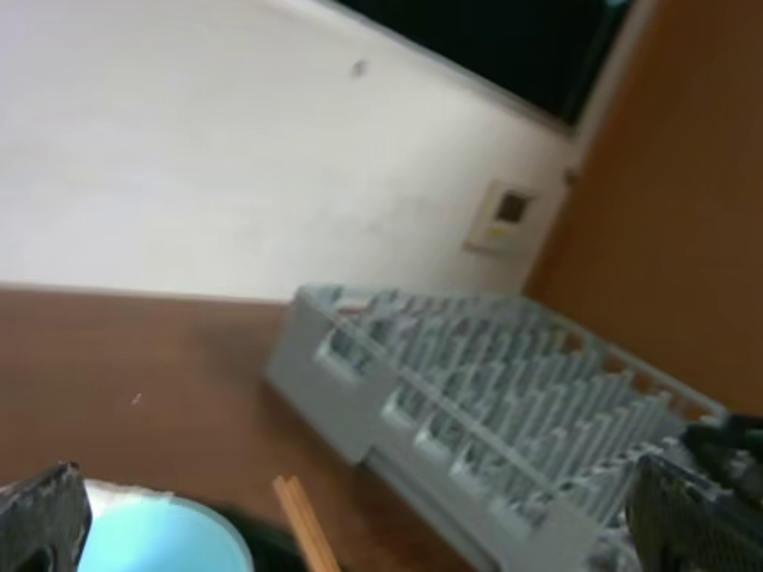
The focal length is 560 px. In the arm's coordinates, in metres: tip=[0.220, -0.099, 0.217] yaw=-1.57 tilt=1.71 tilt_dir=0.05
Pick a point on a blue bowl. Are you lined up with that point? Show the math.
Blue bowl: at (164, 557)
Going straight down, the gripper lands: below the image
Error right in the image ~ -0.040 m
Error up in the image ~ 0.140 m
Image right, in the arm's axes = (cos(yaw), sin(yaw)) = (cos(-1.57), sin(-1.57)) = (0.001, -1.000)
Image up, in the arm's axes = (-sin(yaw), cos(yaw)) = (1.000, 0.001)
Move = error right * image right + error up * image up = -0.040 * (0.001, -1.000) + 0.140 * (1.000, 0.001) = (0.140, 0.040) m
Goal = tip + move = (0.220, -0.099) + (0.140, 0.040) = (0.360, -0.059) m
Length of the move = sqrt(0.140**2 + 0.040**2) = 0.146 m
Lined up (within 0.02 m)? 0.146 >= 0.02, so no
